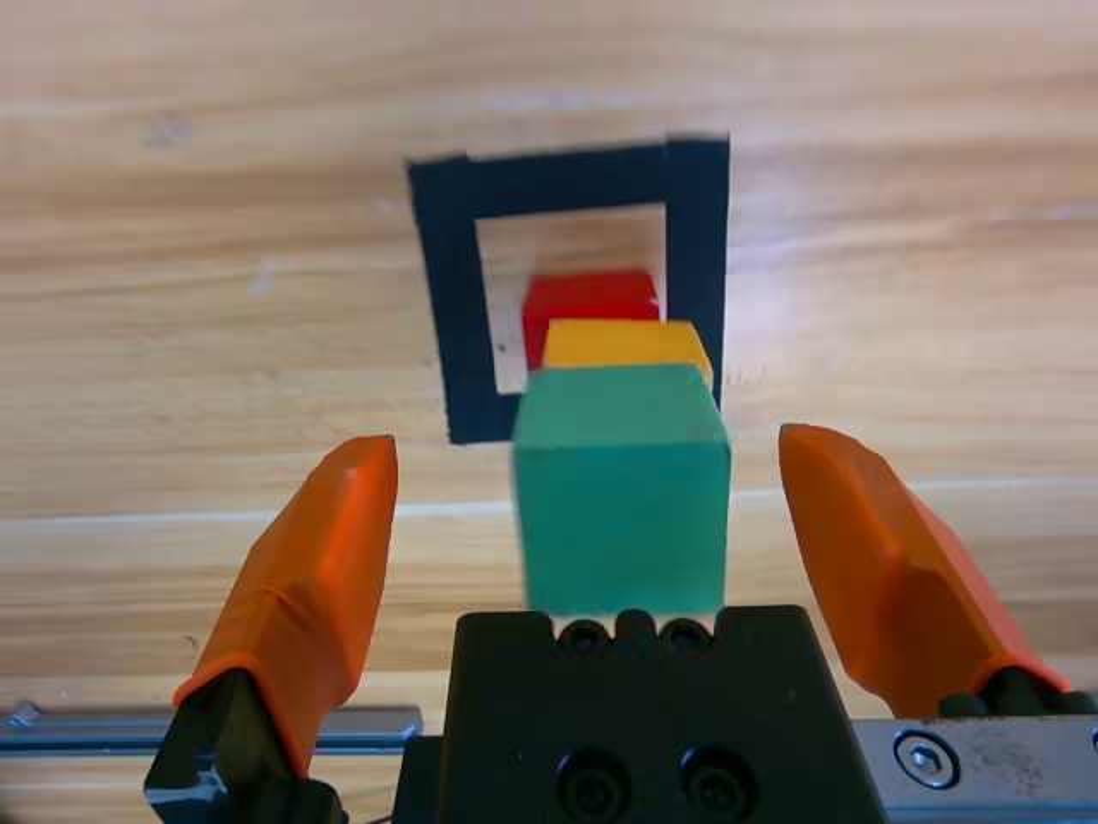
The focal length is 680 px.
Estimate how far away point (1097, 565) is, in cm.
27.0
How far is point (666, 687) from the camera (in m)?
0.071
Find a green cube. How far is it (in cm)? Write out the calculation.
Location: (623, 454)
Edges: (515, 490), (728, 487)
Size in the image = √((728 - 515)² + (490 - 487)²) = 213 px
Actual size ≈ 3.6 cm
Depth = focal length · actual size / size in the image = 680 · 3.6 / 213 = 11.5 cm
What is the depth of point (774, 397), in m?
0.245
